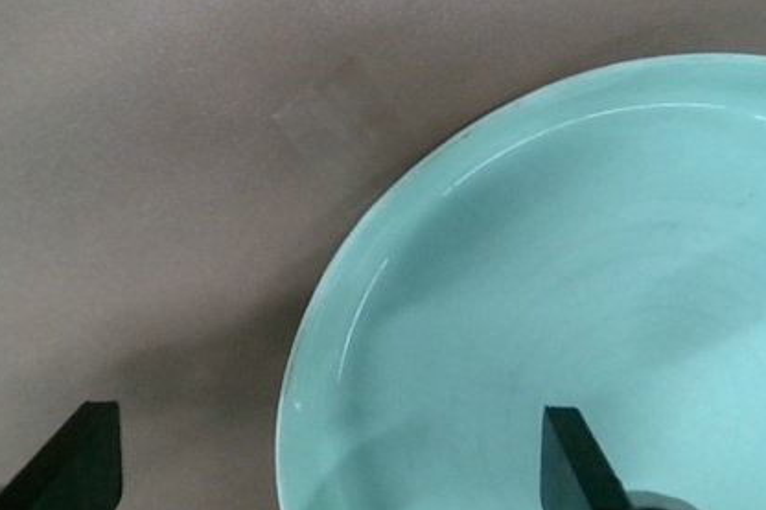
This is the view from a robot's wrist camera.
(1) Is the plate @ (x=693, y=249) sitting left or right of the fingertips?
Solution: right
